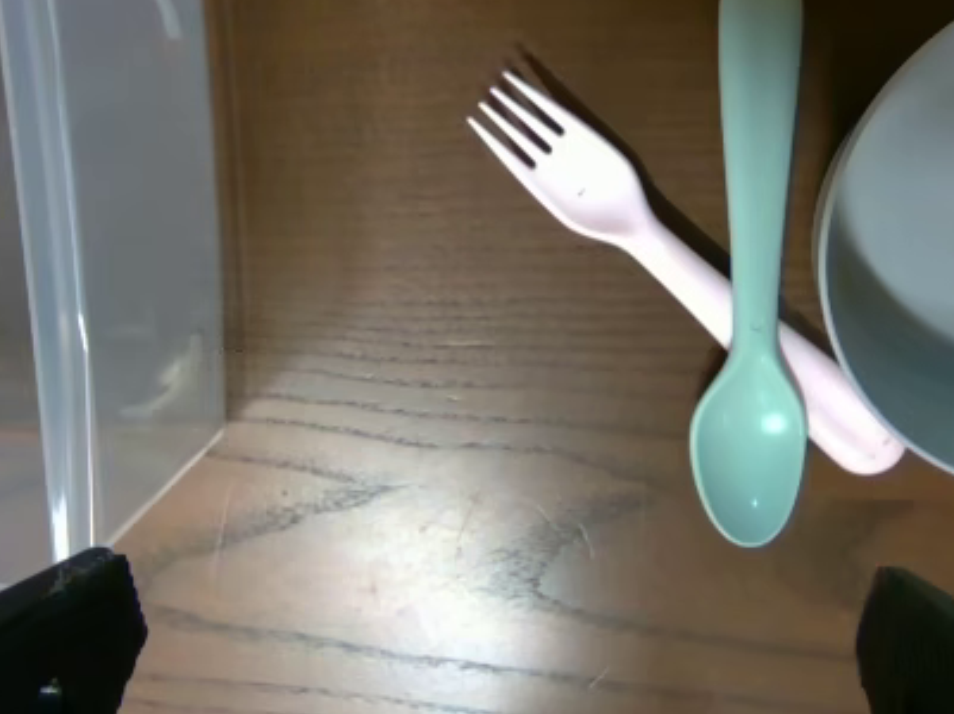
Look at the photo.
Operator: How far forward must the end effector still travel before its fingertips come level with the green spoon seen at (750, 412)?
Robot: about 12.7 centimetres
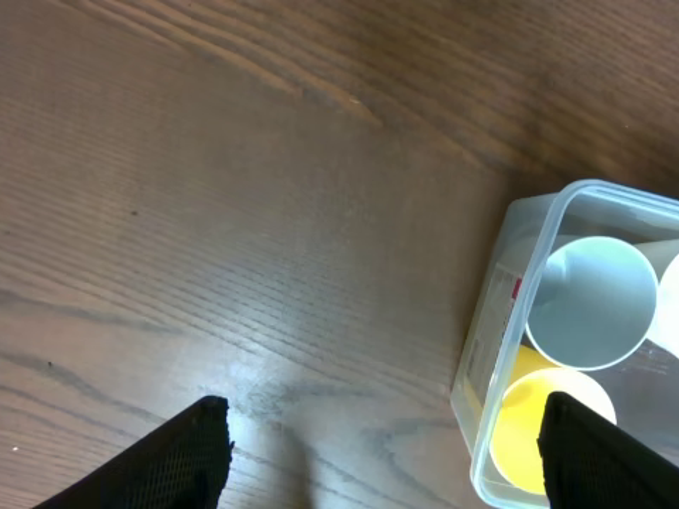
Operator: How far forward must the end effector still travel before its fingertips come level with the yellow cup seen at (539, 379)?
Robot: about 14.8 centimetres
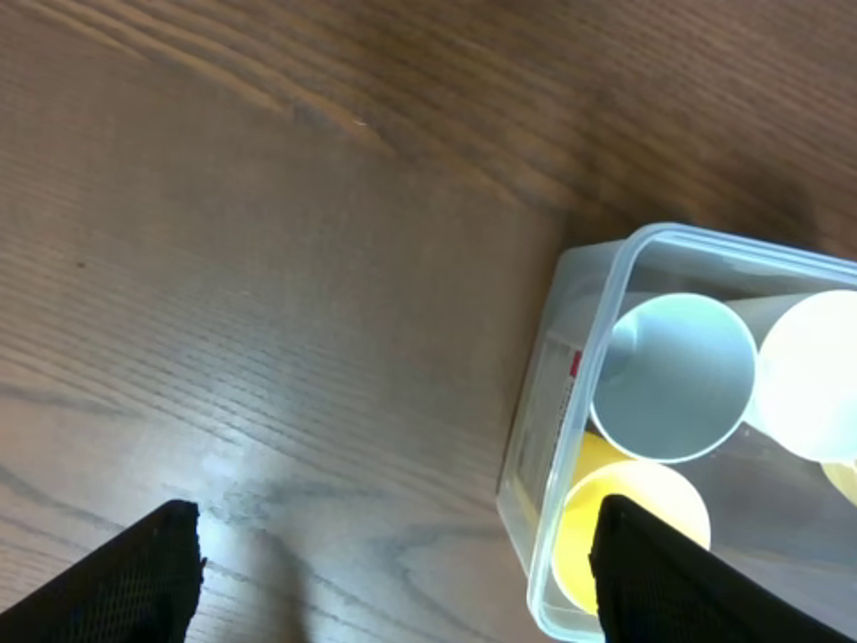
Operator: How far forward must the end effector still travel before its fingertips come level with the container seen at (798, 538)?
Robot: about 20.1 centimetres
